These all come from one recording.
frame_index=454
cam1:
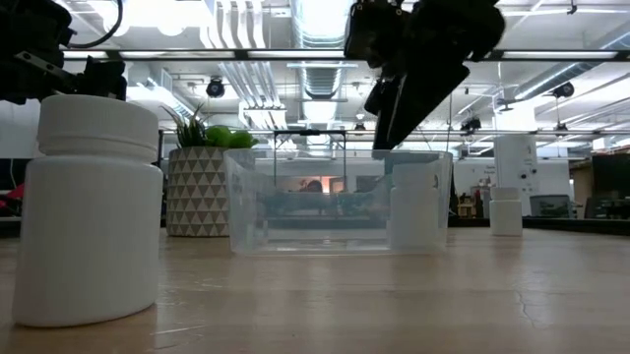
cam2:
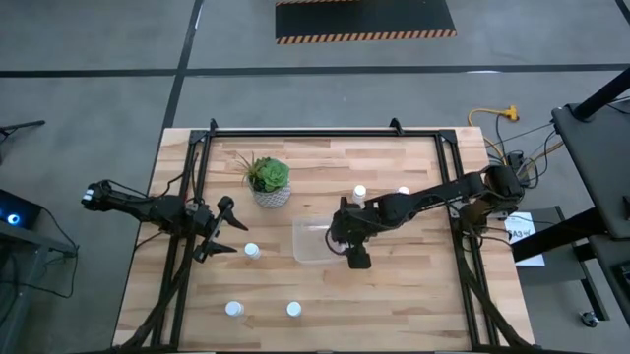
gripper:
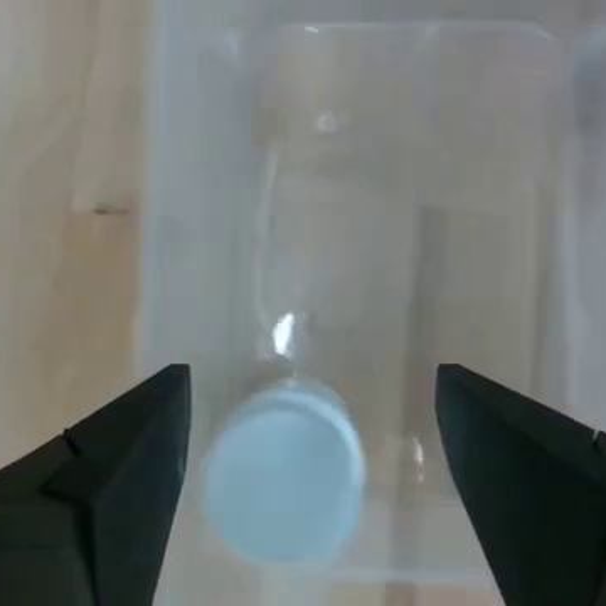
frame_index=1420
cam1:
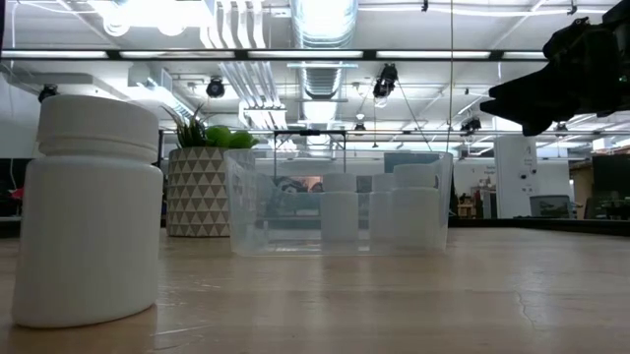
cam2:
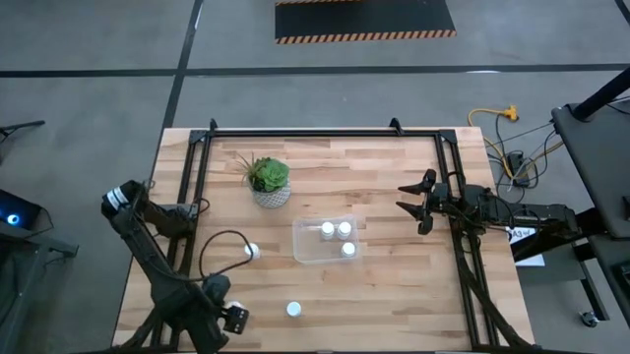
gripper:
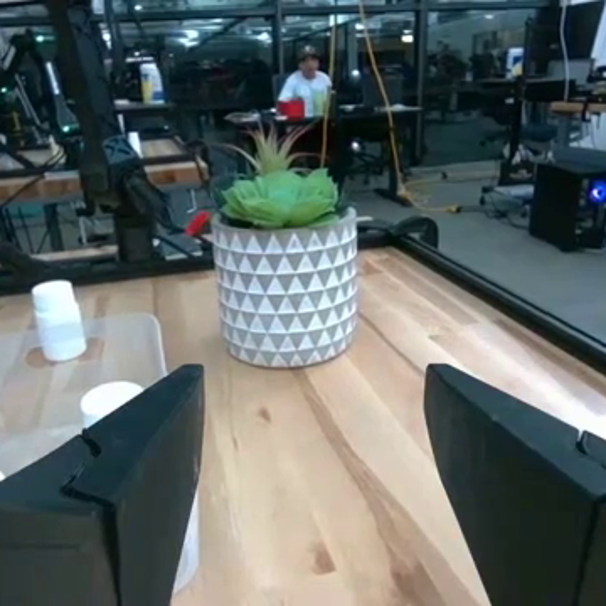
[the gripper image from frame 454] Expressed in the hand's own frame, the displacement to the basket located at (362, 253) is 2.1 centimetres right, 0.2 centimetres up and 9.7 centimetres forward.
